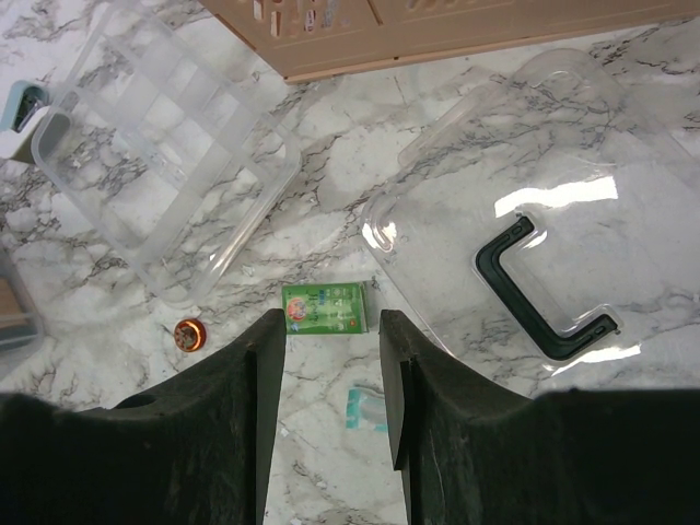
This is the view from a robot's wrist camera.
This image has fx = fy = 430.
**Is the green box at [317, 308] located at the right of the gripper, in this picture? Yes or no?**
No.

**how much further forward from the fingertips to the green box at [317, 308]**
Approx. 78 millimeters.

